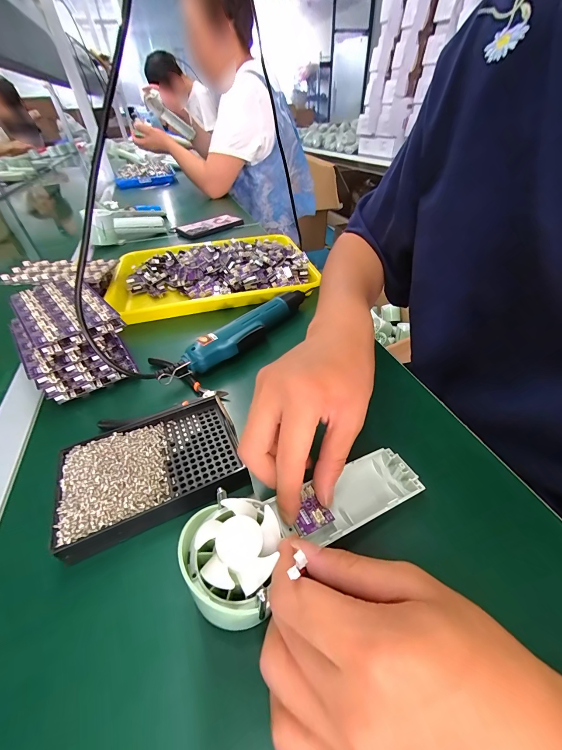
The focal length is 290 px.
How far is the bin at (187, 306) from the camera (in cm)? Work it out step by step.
Edges: (105, 299), (314, 265)
Physical span ≈ 37.1 cm
Span in pixels = √((314 − 105)² + (299 − 265)²) = 212 px
Distance = focal length × physical span / span in pixels = 290 × 37.1 / 212 = 50.8 cm
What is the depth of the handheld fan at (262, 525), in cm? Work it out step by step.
Edges: (197, 607), (390, 449)
Physical span ≈ 17.3 cm
Span in pixels = √((390 − 197)² + (607 − 449)²) = 249 px
Distance = focal length × physical span / span in pixels = 290 × 17.3 / 249 = 20.1 cm
